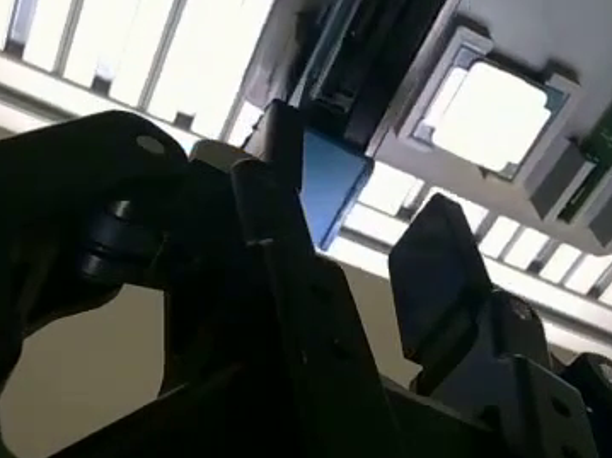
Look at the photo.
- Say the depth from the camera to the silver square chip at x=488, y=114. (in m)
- 0.289 m
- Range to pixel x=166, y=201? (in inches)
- 4.1 in
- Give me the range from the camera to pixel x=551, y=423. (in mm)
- 88 mm
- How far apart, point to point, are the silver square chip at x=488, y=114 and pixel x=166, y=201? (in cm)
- 21.4 cm
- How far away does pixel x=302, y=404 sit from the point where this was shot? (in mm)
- 74 mm
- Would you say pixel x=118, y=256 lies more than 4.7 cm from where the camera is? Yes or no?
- Yes
